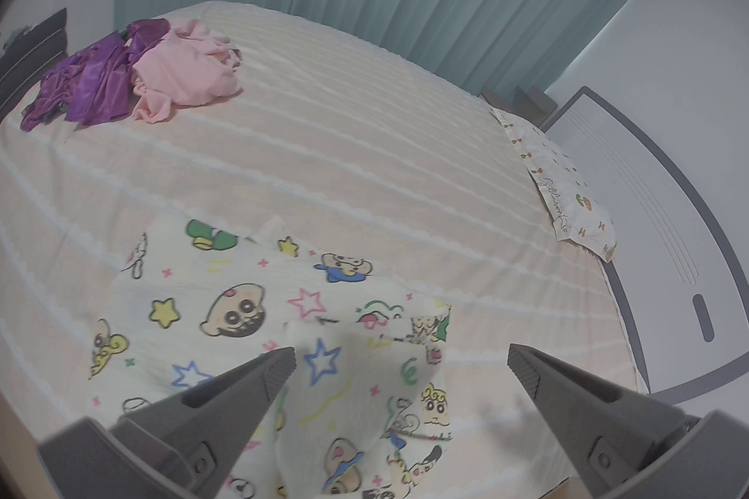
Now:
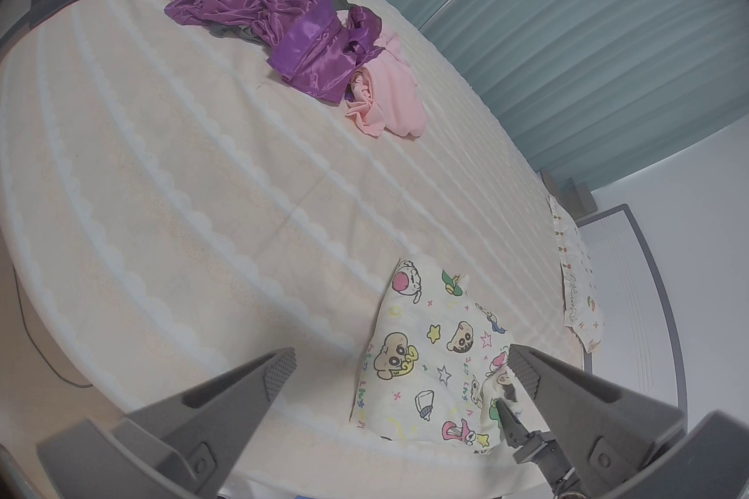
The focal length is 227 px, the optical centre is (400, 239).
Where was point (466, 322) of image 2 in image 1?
[249, 284]
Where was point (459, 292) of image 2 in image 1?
[230, 242]
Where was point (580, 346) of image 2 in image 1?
[593, 258]
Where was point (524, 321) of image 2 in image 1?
[469, 254]
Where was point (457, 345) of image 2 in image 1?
[223, 324]
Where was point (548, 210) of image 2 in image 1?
[494, 122]
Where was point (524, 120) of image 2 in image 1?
[438, 48]
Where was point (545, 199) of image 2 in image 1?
[489, 114]
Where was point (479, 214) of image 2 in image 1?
[342, 140]
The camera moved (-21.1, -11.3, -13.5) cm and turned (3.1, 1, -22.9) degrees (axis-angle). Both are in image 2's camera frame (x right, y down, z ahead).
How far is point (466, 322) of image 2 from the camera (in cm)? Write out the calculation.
Same point in image 1: (249, 284)
Lens distortion: too large to triangulate
Depth by eye ≈ 28.2 cm
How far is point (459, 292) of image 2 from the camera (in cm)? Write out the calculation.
Same point in image 1: (230, 242)
Lens distortion: too large to triangulate
Depth by eye ≈ 29.2 cm
